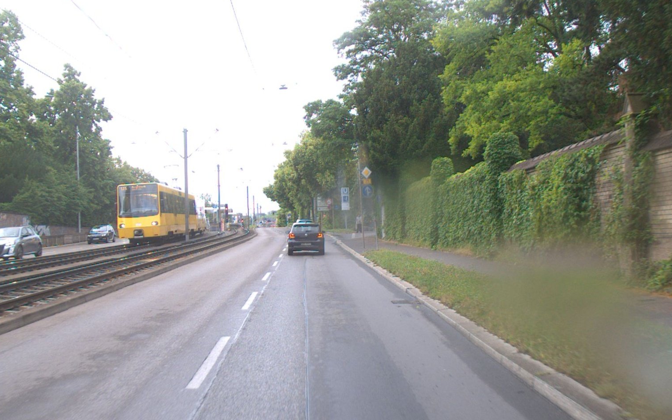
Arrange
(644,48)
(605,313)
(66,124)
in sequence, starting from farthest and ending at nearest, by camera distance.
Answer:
(66,124) → (644,48) → (605,313)

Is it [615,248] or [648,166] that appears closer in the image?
[648,166]

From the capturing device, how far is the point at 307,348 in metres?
8.81

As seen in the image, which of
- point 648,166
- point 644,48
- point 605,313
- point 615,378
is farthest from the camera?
point 648,166

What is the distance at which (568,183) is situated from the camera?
15.8m

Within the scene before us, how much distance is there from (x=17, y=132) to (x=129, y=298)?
54.3 meters

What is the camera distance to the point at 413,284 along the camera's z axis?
15912 millimetres

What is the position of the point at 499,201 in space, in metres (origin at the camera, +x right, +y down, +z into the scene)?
(4.87, -0.23, 21.33)

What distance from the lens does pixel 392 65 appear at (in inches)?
1664

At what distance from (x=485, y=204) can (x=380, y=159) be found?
15.7 meters

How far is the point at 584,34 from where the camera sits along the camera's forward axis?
469 inches

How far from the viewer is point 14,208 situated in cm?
5623

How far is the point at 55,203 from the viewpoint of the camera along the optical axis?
60.6 m

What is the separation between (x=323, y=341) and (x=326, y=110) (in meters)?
44.6

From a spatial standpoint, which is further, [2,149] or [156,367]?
[2,149]

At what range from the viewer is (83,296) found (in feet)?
44.3

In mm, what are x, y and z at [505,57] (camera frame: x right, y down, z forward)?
(7497, -6443, 31811)

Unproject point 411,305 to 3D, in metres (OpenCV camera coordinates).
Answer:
(1.38, 1.65, 13.09)

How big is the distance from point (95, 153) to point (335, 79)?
1186 inches

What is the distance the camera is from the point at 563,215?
16058 millimetres

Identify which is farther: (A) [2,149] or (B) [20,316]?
(A) [2,149]

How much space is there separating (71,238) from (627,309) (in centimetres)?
5632

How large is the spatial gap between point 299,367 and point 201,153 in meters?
42.1
